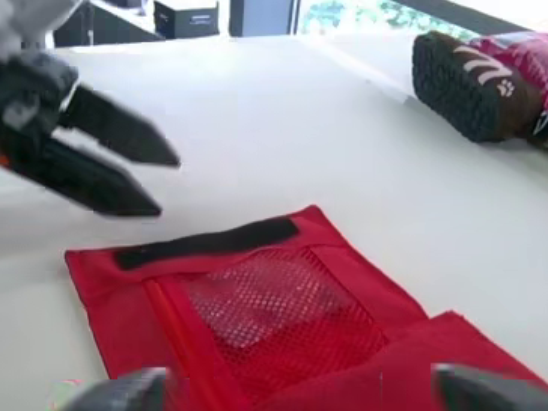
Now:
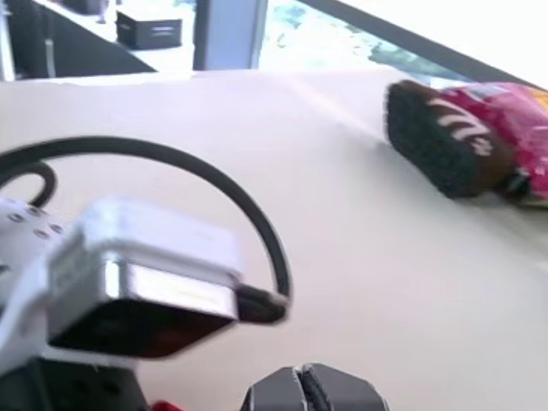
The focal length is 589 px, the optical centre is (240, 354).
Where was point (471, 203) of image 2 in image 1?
[497, 147]
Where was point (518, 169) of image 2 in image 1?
[544, 112]
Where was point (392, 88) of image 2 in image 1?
[419, 39]
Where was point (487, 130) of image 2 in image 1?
[511, 72]
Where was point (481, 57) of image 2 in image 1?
[514, 20]
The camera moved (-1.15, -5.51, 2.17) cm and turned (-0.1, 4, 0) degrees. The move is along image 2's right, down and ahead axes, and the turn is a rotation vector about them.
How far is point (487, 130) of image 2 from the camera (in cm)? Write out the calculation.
In image 1: (511, 72)
Lens distortion: small
With the camera's turn undone = (511, 72) rotated by (0.1, -4, 0) degrees = (463, 79)
Parallax in y = 79 - 130 = -51 px
Pixels from centre = 79 - 354 = -275 px
Depth = (focal length × move down - pixels from centre × move ahead) / parallax = (589 × (-5.51) - (-275) × 2.17) / (-51) = (-3245.39 - (-596.75)) / (-51) = -2648.64 / (-51) = 51.9 cm
